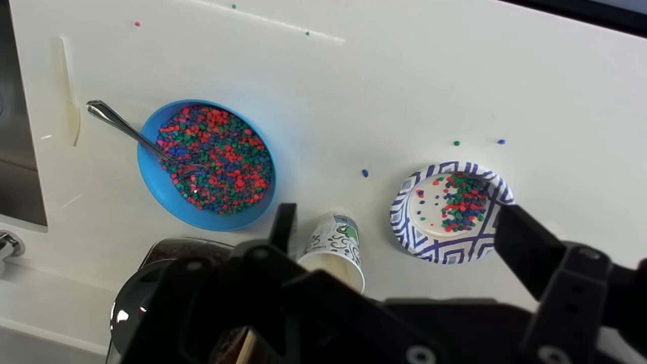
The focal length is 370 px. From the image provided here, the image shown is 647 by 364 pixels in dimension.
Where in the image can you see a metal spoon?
[116,120]

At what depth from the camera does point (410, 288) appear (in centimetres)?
58.0

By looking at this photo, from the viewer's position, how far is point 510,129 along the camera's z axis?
44.2 centimetres

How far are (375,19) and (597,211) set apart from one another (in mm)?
370

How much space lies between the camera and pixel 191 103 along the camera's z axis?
0.42 meters

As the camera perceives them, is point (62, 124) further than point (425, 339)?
Yes

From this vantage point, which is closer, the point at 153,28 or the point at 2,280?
the point at 153,28

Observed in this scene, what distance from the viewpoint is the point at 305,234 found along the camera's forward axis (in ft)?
1.83

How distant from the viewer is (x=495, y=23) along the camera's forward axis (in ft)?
1.29

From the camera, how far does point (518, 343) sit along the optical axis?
82mm

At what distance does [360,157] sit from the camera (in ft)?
1.60

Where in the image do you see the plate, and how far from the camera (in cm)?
(447, 254), 50.1 cm

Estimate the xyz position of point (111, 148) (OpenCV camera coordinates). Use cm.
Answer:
(-30.7, -4.9, 53.4)

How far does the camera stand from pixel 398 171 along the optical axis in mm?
487

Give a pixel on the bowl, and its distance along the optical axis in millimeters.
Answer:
(164, 184), 492 millimeters

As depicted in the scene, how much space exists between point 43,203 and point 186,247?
0.28 meters

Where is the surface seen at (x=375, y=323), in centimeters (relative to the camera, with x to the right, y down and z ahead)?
(1.0, 2.9, 7.7)

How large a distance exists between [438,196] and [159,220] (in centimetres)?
42.6

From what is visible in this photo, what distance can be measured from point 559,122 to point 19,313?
85.6cm

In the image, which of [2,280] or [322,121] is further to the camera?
[2,280]
